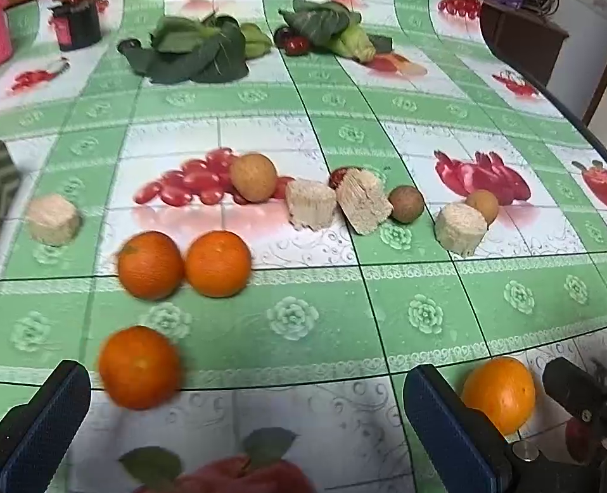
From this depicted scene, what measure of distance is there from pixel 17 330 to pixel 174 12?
465 mm

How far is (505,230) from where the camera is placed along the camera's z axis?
9.47 inches

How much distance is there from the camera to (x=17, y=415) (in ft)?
0.221

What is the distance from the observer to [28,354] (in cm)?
14.2

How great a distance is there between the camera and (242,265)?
6.71 inches

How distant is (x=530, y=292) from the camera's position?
20.8cm

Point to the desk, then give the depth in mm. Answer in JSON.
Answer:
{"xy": [315, 319], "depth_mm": 179}

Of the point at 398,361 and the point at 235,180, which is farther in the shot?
the point at 235,180

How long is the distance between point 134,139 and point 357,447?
0.238 m

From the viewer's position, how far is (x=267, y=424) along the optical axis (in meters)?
0.142

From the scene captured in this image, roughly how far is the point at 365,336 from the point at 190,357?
7.9 cm

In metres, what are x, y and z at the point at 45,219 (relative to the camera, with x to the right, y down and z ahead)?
(-0.135, -0.016, 0.174)

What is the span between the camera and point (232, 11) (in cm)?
45.4

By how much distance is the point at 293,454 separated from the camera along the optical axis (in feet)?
0.444

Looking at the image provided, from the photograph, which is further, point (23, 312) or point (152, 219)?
point (152, 219)

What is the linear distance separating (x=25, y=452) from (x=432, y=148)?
30.6cm

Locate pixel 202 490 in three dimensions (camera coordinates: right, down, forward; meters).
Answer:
(-0.034, 0.090, 0.120)
